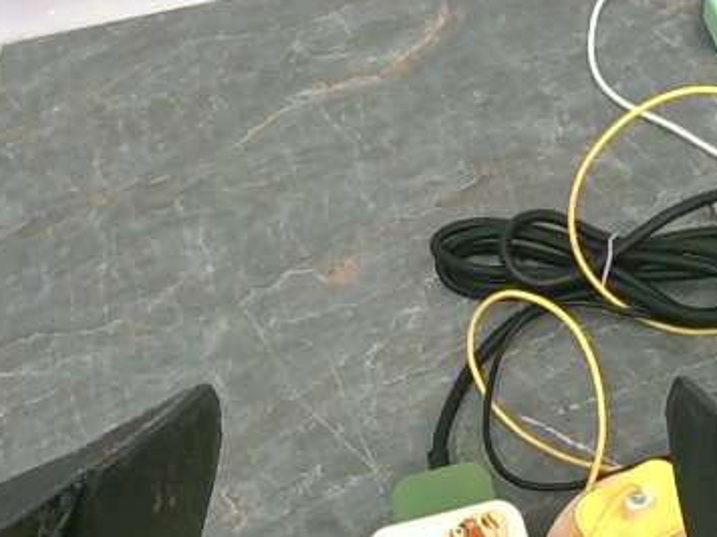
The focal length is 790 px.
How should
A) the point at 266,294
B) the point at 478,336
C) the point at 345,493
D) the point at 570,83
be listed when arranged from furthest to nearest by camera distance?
the point at 570,83 → the point at 266,294 → the point at 478,336 → the point at 345,493

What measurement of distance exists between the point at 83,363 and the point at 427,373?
0.198 m

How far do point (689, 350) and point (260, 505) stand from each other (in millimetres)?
225

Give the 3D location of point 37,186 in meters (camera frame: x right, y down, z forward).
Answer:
(-0.211, -0.054, 0.554)

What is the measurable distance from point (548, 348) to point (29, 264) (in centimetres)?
32.6

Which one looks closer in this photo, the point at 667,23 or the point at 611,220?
the point at 611,220

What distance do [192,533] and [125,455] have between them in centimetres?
3.1

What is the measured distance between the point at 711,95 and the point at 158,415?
43.1cm

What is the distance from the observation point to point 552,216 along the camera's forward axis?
40.1 centimetres

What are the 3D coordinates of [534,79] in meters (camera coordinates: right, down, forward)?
(0.112, -0.120, 0.500)

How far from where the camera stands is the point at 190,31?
607 mm

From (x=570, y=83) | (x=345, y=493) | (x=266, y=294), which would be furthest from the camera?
(x=570, y=83)

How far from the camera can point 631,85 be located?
478mm

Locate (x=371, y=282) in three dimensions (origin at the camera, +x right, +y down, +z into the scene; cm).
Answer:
(0.8, 0.8, 44.4)

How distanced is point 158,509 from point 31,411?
0.367 metres

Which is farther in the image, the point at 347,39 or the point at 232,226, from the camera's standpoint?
the point at 347,39

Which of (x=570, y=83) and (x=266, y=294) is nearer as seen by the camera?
(x=266, y=294)

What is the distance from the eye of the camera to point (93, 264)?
0.502 meters

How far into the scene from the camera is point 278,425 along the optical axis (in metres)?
0.410

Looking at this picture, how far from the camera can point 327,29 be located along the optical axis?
22.55 inches

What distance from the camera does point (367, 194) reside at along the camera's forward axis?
481 millimetres

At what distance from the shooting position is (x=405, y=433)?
0.390 m

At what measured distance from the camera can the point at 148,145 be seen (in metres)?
0.550
